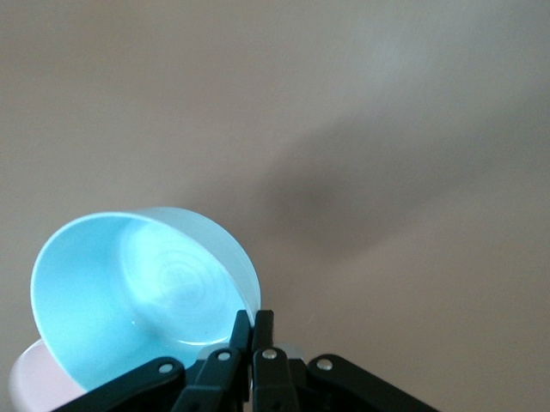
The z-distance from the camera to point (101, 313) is 7.7 inches.
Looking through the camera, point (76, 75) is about 12.2 inches away.
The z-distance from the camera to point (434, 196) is 11.6 inches.
